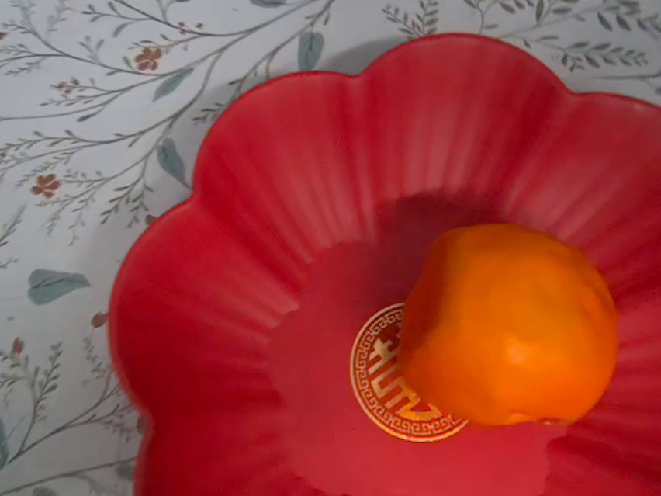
The camera is separated from pixel <135, 5> by 0.31 metres.
The camera is separated from pixel <130, 261> by 0.20 metres.
As far as I can tell, pixel <110, 130> is 0.28 metres from the camera.
Measured from the camera, pixel <90, 54> is 0.30 metres away.
The real-world distance between pixel <135, 5> and pixel <340, 390> is approximately 0.24 metres.
Pixel <110, 130> and pixel <130, 261> are 0.11 metres apart.
The Euclidean distance from pixel <90, 54> to pixel <640, 271> measures 0.29 metres.
